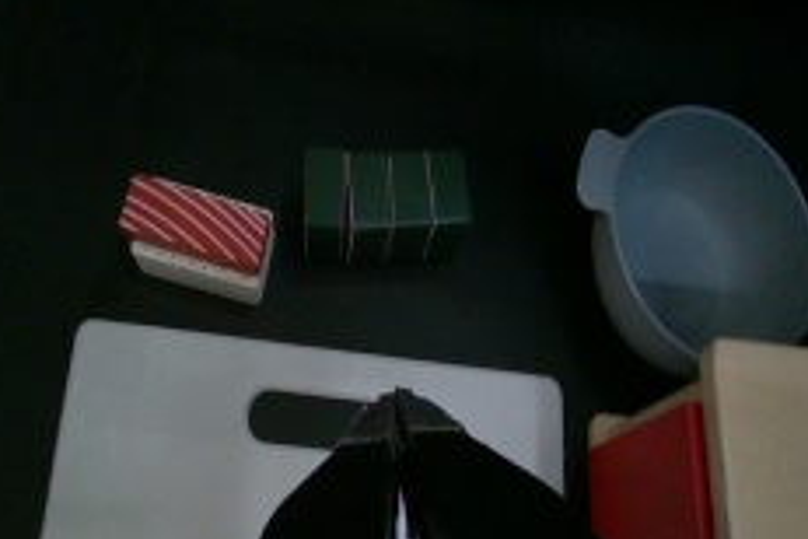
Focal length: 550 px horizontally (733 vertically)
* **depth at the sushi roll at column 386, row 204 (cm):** 31
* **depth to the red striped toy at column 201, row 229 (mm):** 303
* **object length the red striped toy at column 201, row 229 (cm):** 9
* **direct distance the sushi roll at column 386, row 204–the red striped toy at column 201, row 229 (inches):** 4
